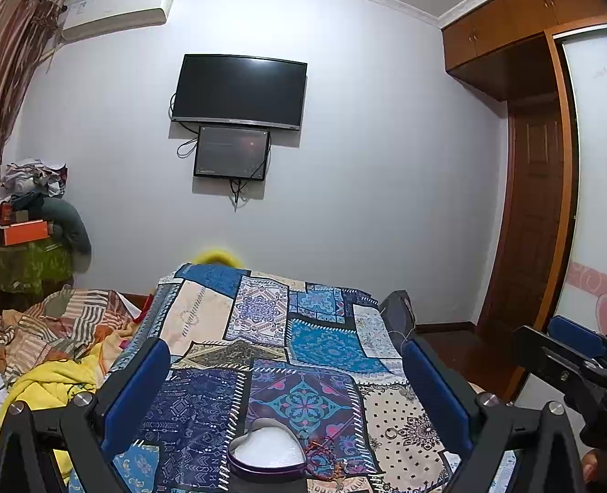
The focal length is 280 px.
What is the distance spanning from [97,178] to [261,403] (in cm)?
167.9

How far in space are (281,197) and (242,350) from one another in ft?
3.763

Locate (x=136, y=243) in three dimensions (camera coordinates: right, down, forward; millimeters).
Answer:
(-1009, -32, 1479)

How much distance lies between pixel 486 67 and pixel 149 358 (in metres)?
2.252

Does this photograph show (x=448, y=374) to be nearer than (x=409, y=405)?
Yes

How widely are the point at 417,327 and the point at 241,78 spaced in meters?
2.088

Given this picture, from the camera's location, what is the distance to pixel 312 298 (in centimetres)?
94.3

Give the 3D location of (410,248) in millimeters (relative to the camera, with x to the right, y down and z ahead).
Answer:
(736, 8, 1822)

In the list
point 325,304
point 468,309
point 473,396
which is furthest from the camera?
point 468,309

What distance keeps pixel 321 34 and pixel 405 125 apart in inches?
32.33

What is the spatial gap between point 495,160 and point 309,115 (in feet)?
5.220

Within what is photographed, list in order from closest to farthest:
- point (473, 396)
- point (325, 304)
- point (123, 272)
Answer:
point (473, 396) → point (325, 304) → point (123, 272)

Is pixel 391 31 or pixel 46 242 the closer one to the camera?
pixel 46 242

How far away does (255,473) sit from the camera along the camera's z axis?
0.245 m

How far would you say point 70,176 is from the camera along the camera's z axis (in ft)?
4.236

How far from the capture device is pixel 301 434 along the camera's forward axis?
1.153ft

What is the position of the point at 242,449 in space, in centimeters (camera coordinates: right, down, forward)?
(-7.5, 26.1, 28.4)

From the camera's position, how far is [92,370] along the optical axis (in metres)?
0.425

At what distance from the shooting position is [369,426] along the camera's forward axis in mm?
386

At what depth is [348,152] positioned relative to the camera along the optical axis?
5.303 ft

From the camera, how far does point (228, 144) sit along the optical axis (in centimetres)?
141.2

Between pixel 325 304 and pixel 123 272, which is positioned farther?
pixel 123 272

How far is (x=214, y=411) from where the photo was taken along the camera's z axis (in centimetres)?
35.6
